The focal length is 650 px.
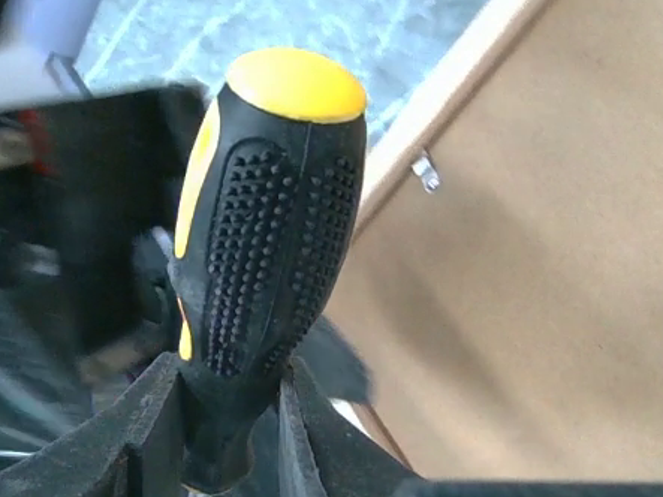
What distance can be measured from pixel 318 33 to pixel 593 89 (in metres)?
0.157

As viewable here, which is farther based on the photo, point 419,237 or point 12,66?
point 419,237

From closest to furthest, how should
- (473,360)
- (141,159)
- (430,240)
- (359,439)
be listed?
(359,439), (141,159), (473,360), (430,240)

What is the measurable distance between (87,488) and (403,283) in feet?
0.819

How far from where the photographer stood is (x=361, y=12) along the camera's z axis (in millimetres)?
346

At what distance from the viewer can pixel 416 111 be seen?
0.301 metres

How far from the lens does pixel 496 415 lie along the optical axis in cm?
27.4

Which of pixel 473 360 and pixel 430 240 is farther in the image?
pixel 430 240

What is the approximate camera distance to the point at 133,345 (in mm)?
217

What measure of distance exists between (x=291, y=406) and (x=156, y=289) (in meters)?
0.128

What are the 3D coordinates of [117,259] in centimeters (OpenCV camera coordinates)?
(-7.1, 0.4, 20.9)

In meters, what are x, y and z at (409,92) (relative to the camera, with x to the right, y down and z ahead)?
(0.036, -0.074, 0.321)

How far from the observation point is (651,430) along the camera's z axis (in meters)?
0.237

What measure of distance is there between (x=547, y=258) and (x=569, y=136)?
48mm

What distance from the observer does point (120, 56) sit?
50.2cm

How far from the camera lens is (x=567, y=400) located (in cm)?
25.6

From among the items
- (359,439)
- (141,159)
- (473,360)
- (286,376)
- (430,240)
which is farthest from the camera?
(430,240)

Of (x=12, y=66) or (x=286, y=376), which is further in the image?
(x=12, y=66)

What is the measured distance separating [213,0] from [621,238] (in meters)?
0.301

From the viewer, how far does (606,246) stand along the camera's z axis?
25.5cm

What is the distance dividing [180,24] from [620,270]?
13.22 inches

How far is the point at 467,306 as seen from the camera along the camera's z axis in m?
0.288

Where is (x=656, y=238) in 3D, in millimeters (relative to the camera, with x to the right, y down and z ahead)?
(114, -3, 244)
